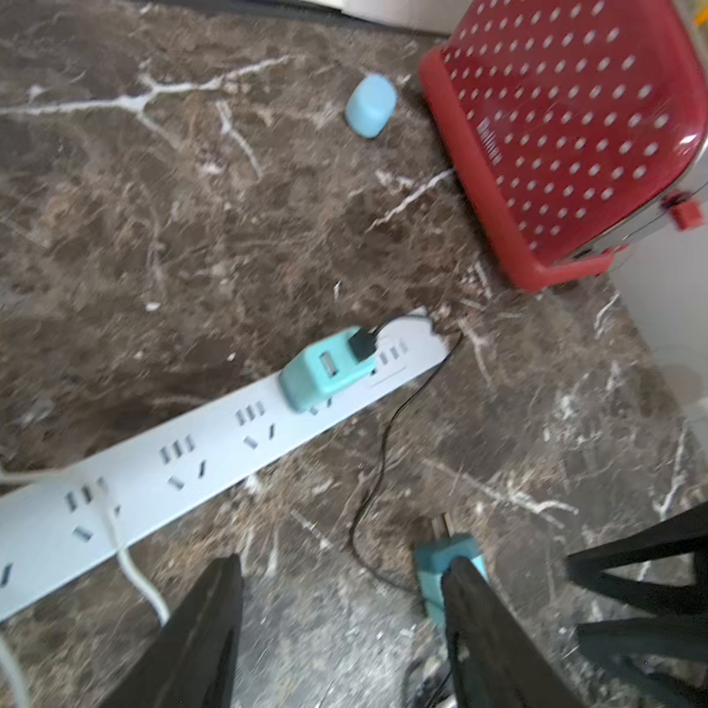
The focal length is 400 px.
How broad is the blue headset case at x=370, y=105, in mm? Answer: ~40 mm.
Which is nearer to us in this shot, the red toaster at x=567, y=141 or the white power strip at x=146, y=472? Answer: The white power strip.
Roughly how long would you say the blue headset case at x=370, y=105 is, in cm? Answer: ~5.7 cm.
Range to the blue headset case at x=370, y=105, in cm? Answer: ~36.9 cm.
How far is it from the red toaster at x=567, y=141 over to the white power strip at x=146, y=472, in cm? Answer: ~38.9 cm.
